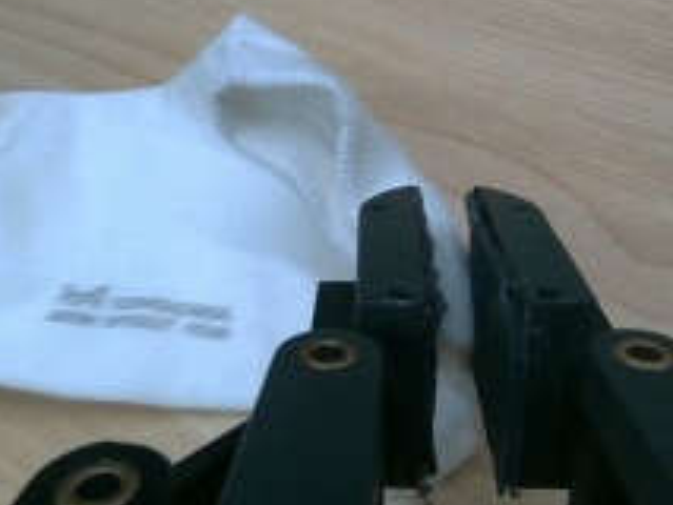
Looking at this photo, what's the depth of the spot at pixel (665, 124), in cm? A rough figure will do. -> 14 centimeters
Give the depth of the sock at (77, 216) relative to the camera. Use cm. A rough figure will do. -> 17 centimeters
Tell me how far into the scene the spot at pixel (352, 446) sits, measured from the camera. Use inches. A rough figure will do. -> 2 inches
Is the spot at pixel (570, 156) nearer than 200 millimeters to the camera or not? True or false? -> true
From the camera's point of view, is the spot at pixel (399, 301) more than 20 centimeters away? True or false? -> false
